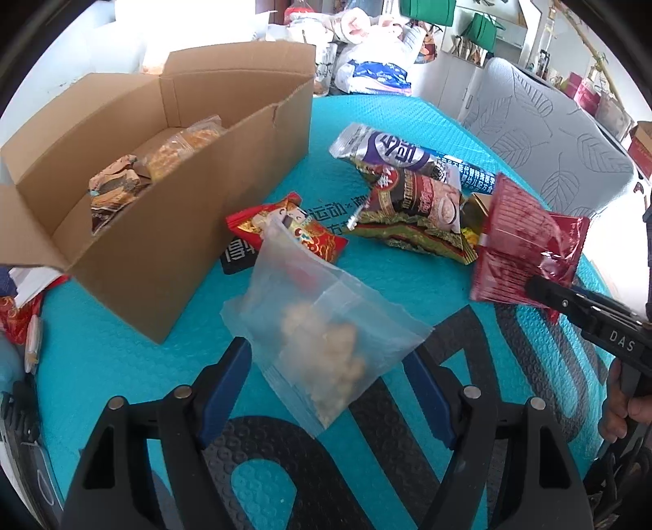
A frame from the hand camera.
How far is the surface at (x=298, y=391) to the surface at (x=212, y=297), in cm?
roughly 8.1cm
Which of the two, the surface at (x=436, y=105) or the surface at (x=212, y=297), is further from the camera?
the surface at (x=436, y=105)
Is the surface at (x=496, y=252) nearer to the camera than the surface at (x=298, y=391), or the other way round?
the surface at (x=298, y=391)
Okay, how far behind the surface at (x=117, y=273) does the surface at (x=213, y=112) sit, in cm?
roughly 15.7cm
